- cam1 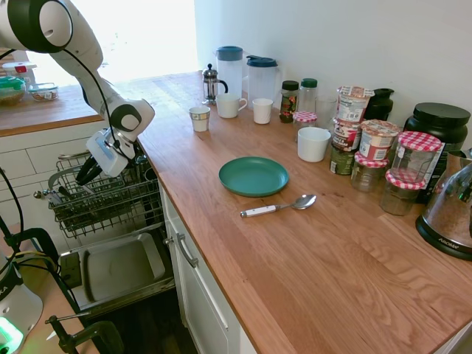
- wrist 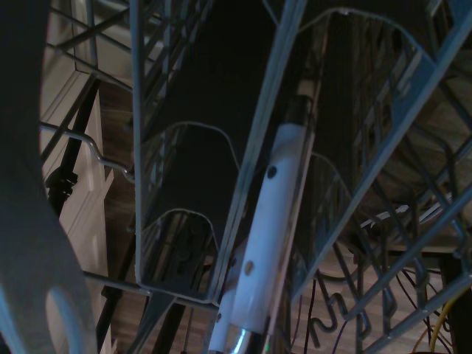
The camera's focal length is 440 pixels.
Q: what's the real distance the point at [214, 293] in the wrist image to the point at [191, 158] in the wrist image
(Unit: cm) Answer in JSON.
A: {"value_cm": 7.4}
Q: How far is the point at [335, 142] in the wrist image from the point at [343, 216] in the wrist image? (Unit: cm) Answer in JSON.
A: {"value_cm": 3.0}
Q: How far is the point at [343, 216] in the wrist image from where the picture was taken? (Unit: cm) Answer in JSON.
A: {"value_cm": 17.5}
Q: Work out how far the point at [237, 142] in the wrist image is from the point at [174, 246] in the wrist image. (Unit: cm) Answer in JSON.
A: {"value_cm": 11.4}
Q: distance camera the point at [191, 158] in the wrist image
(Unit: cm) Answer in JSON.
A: {"value_cm": 23.0}
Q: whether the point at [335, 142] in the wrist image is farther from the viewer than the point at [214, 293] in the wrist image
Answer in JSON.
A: {"value": false}
